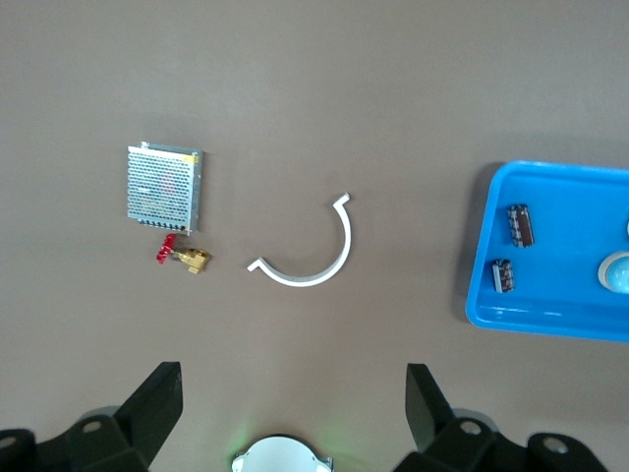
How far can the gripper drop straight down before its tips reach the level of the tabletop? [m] I'd estimate 0.454 meters.
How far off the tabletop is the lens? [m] It's 0.595 meters up.
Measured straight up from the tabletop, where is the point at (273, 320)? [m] Its height is 0.000 meters.
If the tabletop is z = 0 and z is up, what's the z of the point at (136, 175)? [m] It's 0.033 meters up.
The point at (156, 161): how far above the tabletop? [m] Its height is 0.035 meters.
